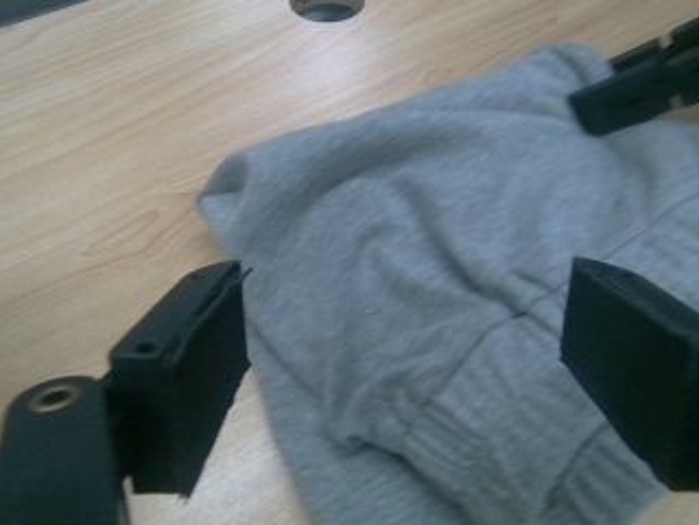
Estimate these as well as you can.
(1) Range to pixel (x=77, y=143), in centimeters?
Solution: 24.4 centimeters.
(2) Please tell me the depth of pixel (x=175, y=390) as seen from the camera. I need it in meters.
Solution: 0.067 meters.
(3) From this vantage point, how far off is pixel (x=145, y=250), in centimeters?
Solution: 21.1 centimeters.
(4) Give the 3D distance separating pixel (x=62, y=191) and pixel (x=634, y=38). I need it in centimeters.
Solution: 33.9 centimeters.
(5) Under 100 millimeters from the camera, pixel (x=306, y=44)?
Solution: No.
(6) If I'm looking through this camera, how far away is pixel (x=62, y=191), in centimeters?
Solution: 22.8 centimeters.
